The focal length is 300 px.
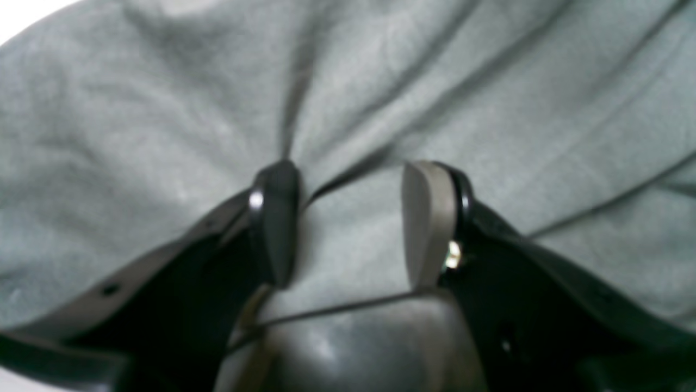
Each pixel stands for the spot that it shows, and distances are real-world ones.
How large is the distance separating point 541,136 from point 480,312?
0.232 feet

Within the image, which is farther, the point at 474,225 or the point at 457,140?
the point at 457,140

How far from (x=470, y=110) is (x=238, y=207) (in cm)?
8.8

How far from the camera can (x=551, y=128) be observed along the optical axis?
0.109 m

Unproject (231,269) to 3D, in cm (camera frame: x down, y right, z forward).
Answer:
(1.9, -3.4, 8.1)

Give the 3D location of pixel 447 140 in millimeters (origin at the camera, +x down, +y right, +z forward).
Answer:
(-22, 36, 112)

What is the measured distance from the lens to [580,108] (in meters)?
0.109

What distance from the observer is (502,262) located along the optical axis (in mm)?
71

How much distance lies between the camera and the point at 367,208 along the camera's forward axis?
0.364 feet

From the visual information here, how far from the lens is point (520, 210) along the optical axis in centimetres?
10.7

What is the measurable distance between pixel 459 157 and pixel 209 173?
0.316 feet

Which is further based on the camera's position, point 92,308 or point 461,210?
point 461,210

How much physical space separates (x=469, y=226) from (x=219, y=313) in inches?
2.80

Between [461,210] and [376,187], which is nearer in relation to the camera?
[461,210]

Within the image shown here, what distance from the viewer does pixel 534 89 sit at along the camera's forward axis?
0.360 feet

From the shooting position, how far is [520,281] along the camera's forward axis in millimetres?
67

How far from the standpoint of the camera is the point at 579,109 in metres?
0.109
